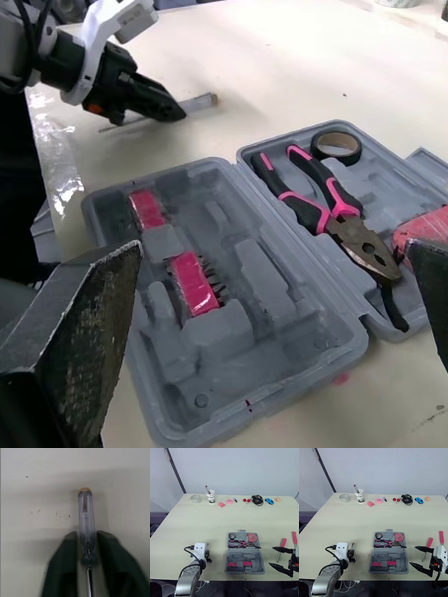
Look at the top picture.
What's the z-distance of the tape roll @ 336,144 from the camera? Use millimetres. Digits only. 334
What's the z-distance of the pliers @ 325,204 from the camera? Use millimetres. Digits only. 279
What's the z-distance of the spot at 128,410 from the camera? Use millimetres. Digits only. 193
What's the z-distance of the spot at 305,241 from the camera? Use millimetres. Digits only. 252
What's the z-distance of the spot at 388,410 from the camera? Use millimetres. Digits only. 183
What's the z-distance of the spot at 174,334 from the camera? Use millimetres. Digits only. 215
